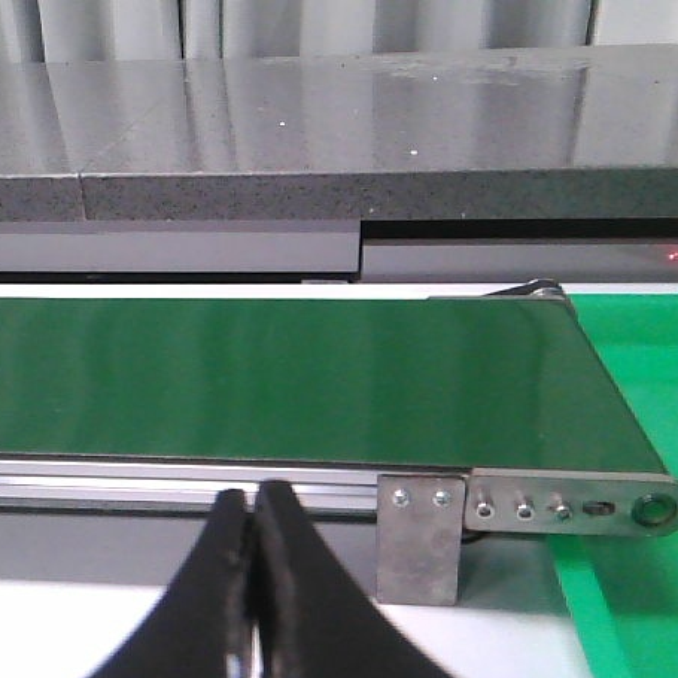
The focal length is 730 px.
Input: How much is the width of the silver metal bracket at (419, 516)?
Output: Around 0.032 metres across.
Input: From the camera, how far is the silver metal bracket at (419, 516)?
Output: 0.294 metres or so.
